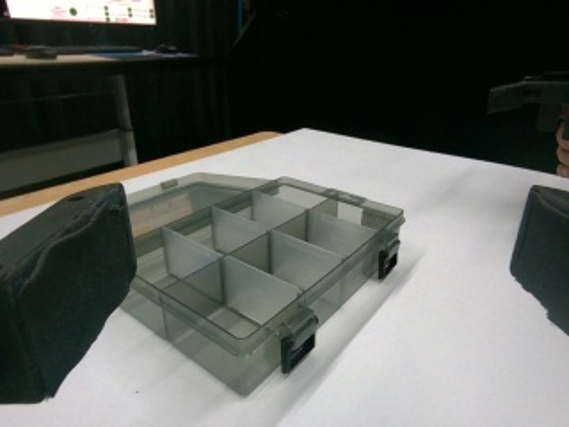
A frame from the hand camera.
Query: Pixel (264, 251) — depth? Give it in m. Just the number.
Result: 0.3
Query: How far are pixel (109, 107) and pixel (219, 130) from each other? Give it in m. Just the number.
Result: 1.2
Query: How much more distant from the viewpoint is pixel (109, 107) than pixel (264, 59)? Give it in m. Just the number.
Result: 0.6
